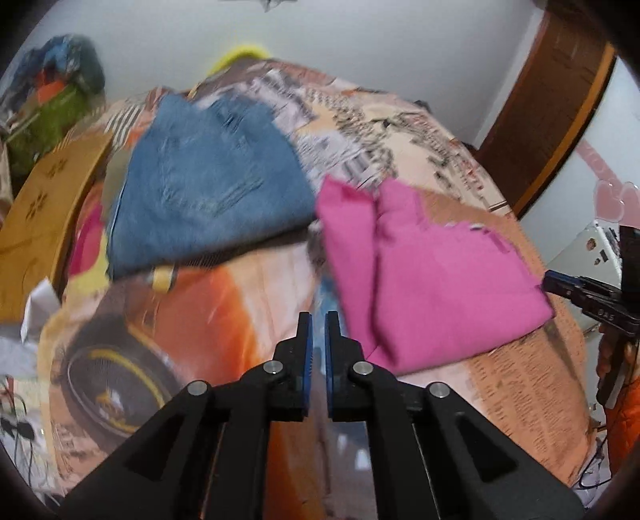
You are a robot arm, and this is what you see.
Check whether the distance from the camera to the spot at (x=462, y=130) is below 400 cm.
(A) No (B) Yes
B
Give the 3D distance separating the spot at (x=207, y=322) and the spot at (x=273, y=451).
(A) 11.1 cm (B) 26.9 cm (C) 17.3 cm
A
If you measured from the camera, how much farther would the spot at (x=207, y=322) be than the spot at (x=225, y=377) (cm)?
2.4 cm
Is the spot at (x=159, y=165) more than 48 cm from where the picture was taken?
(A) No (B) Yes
A
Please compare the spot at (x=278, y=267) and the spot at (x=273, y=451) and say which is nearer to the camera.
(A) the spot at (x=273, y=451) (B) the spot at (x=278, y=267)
A
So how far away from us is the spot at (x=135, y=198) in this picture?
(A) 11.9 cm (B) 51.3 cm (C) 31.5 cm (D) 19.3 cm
D
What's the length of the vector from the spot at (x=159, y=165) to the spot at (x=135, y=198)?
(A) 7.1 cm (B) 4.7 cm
B
